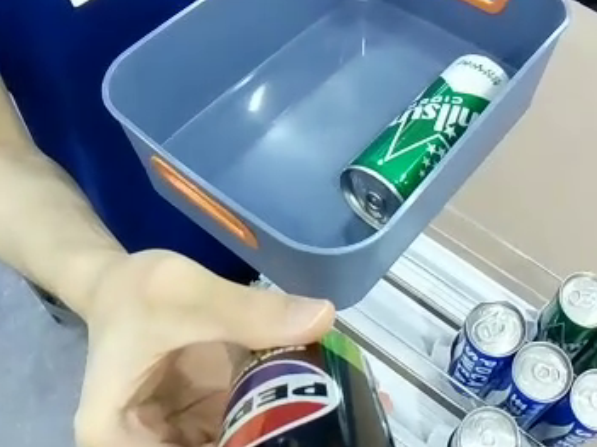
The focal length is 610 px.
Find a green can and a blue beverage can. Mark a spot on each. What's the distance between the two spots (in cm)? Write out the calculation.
Green can: at (410, 147), depth ≈ 34.2 cm
Blue beverage can: at (494, 330), depth ≈ 48.7 cm
Gap across the image ≈ 15.1 cm
Depth gap = 48.7 − 34.2 = 14.5 cm
Straight-line distance = √(gap across the image² + depth gap²) = √(15.1² + 14.5²) = 20.9 cm
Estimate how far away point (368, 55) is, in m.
0.450
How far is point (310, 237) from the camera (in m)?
0.389
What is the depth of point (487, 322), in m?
0.492
